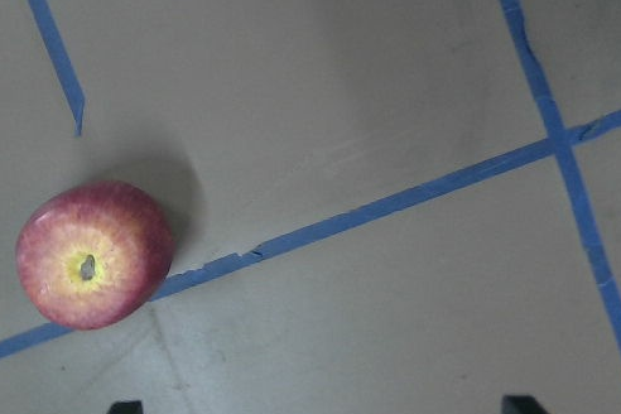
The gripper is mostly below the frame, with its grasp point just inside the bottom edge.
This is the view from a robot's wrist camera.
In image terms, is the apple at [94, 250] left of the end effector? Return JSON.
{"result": true}
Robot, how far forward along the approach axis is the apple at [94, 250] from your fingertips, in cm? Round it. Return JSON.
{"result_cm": 12}
